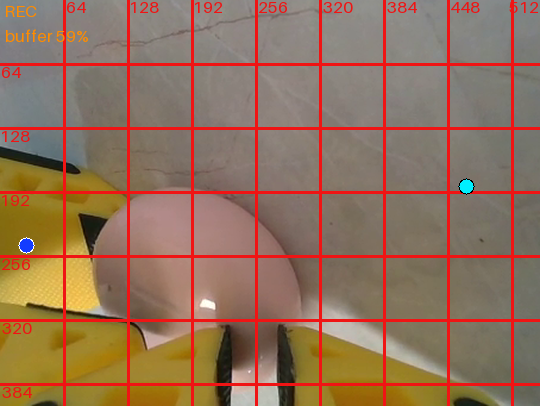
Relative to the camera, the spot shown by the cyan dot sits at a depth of 72 mm.
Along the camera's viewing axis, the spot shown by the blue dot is 117 mm out.
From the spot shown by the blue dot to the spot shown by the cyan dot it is 103 mm.
